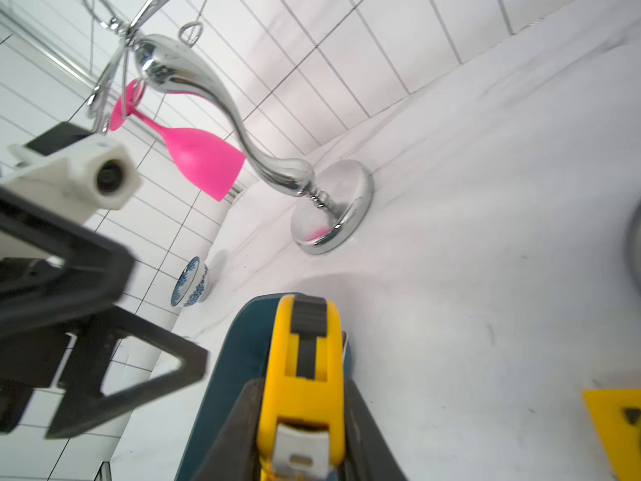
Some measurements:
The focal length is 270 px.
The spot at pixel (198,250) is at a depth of 80.0 cm.
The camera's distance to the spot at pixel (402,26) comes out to 37.5 cm.
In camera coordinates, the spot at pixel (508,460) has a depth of 16.6 cm.
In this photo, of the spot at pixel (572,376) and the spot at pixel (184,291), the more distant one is the spot at pixel (184,291).
